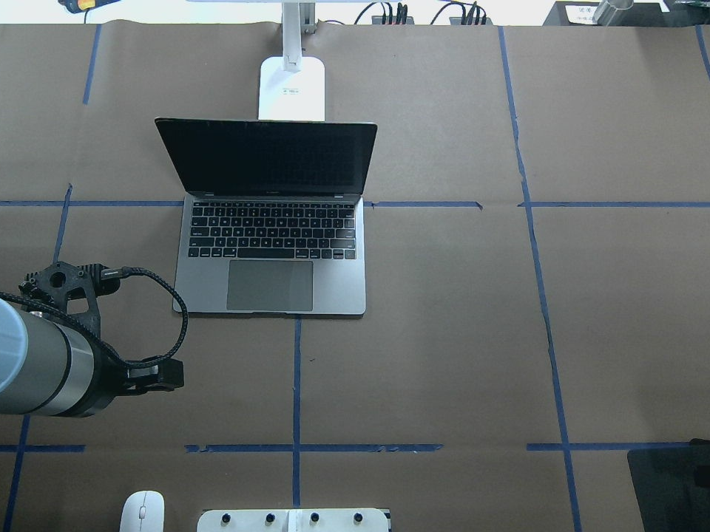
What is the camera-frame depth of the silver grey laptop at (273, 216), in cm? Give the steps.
Real size ≈ 31.3 cm
Opposite edges: (182, 216), (364, 216)
Size in the image = 364 - 182 = 182 px
Focal length ≈ 520 px
Depth = focal length * real size / size in the image = 520 * 31.3 / 182 = 89.4 cm
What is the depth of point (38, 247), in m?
0.86
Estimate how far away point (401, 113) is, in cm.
97.0
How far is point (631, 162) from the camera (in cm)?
93.5
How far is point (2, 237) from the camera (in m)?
0.87
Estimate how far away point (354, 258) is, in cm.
84.8
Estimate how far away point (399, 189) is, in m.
0.91
